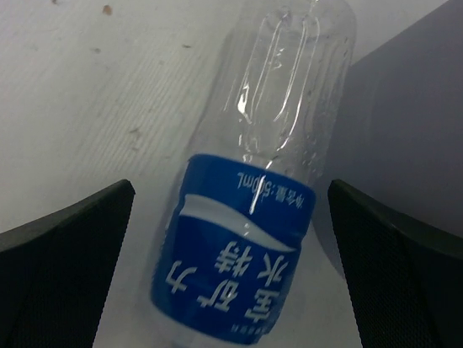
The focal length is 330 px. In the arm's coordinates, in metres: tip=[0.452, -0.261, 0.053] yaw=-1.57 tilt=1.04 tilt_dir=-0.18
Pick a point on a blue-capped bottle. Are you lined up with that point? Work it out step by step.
Blue-capped bottle: at (242, 208)
Going straight down, the gripper lands at: (226, 202)
Error right in the picture ~ 0.001 m
Error up in the picture ~ -0.003 m
Picture right, in the arm's axes = (cos(yaw), sin(yaw)) = (cos(-1.57), sin(-1.57)) = (0.001, -1.000)
Picture up, in the arm's axes = (-sin(yaw), cos(yaw)) = (1.000, 0.001)
Move = error right * picture right + error up * picture up = 0.001 * (0.001, -1.000) + (-0.003) * (1.000, 0.001) = (-0.003, -0.001) m
Target = tip + move = (0.452, -0.261) + (-0.003, -0.001) = (0.449, -0.262) m
Length of the move = sqrt((-0.003)**2 + (-0.001)**2) = 0.003 m
Lined up (within 0.02 m)? 0.003 < 0.02, so yes
